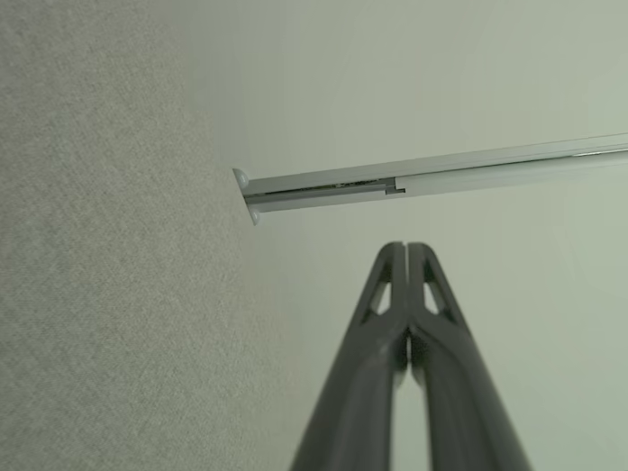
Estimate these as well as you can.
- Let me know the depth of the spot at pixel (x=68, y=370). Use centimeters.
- Roughly 21.0 centimeters
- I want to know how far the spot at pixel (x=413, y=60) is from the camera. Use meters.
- Roughly 0.643 meters
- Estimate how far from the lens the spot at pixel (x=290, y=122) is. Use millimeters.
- Roughly 726 millimeters
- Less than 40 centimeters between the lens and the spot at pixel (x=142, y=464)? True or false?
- True
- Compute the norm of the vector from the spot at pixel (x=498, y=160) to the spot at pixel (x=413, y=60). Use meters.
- Roughly 0.225 meters
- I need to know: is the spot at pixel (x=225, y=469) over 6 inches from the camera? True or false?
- True
